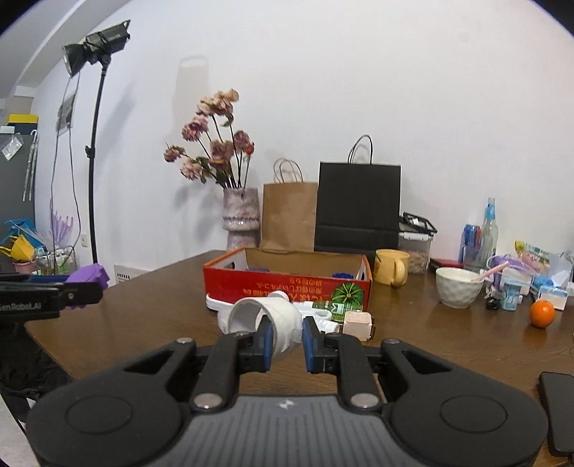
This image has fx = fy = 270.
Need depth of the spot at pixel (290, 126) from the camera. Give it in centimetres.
~89.4 centimetres

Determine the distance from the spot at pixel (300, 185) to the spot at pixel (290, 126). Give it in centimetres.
~24.2 centimetres

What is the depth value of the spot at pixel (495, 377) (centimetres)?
~26.1 centimetres

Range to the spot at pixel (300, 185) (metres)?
~0.877 metres

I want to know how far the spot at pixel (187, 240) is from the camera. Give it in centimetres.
~114.3 centimetres

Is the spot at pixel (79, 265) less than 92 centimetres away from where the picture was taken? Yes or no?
No

